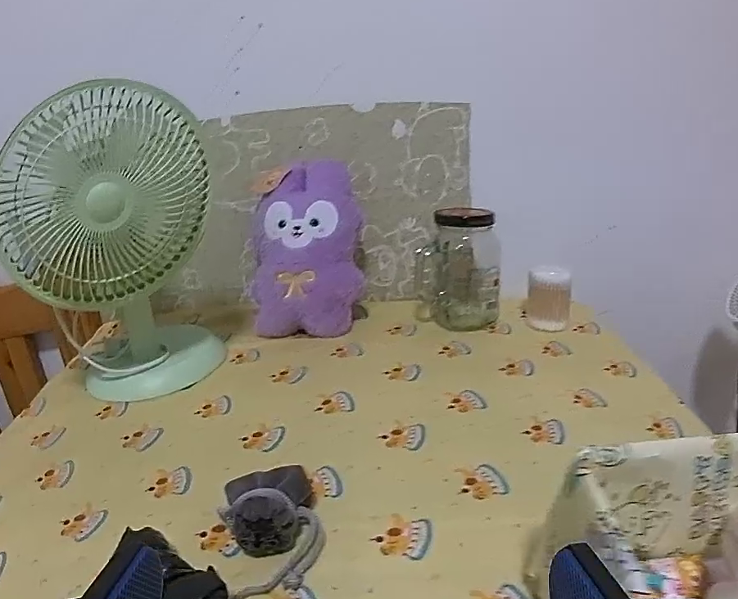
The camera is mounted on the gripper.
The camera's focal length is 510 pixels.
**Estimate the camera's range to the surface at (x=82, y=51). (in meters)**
0.587 meters

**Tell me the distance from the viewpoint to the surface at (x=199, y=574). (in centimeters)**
21.5 centimeters

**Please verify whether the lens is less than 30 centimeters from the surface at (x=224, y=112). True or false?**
False

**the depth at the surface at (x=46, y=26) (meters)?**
0.565 meters

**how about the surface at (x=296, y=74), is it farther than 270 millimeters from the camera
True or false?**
True

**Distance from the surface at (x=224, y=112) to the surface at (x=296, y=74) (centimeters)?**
10.9 centimeters

